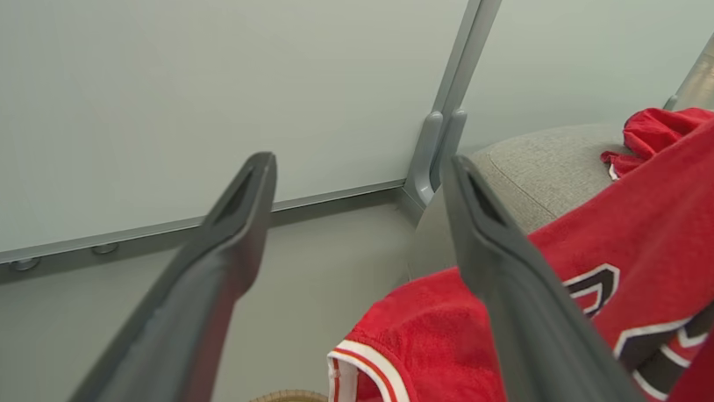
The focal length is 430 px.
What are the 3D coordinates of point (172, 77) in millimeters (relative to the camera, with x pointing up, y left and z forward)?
(150, 225, 502)

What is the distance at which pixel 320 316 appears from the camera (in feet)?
2.218

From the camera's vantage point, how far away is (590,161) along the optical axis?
0.499 metres

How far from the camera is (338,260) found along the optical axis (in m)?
0.771

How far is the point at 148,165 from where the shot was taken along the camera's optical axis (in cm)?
56.4

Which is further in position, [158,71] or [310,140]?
[310,140]

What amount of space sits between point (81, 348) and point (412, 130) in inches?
23.87

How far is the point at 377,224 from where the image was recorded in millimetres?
868

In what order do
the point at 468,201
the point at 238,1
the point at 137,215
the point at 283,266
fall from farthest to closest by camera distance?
the point at 283,266
the point at 137,215
the point at 238,1
the point at 468,201

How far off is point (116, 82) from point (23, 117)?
104 millimetres

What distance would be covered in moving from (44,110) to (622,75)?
47.72 inches

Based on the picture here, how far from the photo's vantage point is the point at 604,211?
15.9cm

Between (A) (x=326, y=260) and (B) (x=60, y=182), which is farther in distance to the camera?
(A) (x=326, y=260)

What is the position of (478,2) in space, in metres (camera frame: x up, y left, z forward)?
(0.332, -0.205, 0.683)

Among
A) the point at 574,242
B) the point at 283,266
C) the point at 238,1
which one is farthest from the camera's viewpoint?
the point at 283,266

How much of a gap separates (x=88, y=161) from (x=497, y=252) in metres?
0.569

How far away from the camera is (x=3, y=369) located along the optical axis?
1.679 feet

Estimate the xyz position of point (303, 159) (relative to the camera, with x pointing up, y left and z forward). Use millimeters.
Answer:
(69, 87, 699)

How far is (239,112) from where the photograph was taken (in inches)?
22.94

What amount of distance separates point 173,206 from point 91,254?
164 millimetres

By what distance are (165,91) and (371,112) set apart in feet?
1.085

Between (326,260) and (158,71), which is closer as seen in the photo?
(158,71)

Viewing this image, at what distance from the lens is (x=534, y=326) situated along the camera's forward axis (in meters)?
0.069
